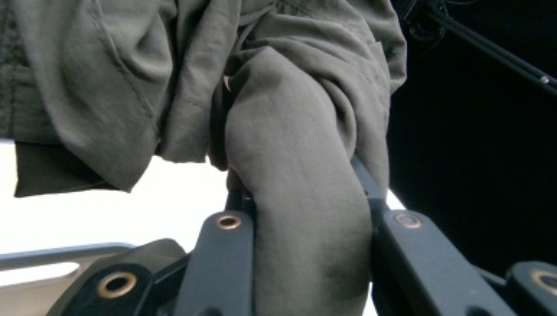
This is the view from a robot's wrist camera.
**Determine whether the spot at column 478, row 126 is positioned at a distance of less than 66 centimetres from the camera. (Y/N)**
N.

**Does the spot at column 450, row 309 sit beyond the 2.3 centimetres mark from the camera? (Y/N)**
Y.

**please estimate depth for the spot at column 54, row 295**
About 23.8 centimetres.

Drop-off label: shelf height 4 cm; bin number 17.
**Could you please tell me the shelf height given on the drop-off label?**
4 cm

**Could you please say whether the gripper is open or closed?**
Partly open, with fabric between its fingers

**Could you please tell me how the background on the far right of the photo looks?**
Very dark, almost black

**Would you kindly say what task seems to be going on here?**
Gripping or handling olive-grey fabric

**Guess how far the spot at column 300, row 220 is from the lens.**
About 8.0 centimetres.

